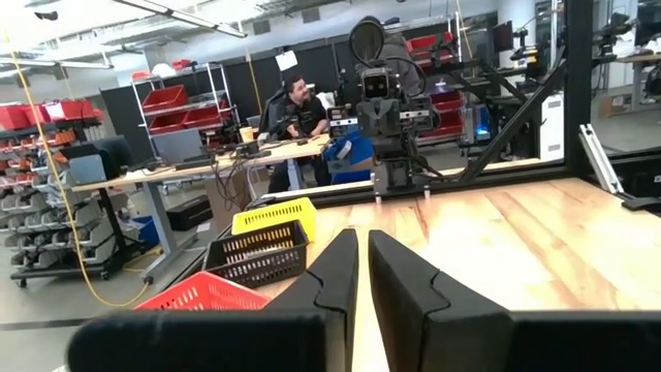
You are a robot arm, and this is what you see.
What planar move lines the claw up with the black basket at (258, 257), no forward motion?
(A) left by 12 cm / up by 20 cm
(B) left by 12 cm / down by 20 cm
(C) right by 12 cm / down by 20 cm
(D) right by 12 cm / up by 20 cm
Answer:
(B)
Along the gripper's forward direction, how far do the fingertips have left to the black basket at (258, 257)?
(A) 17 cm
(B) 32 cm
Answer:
(B)
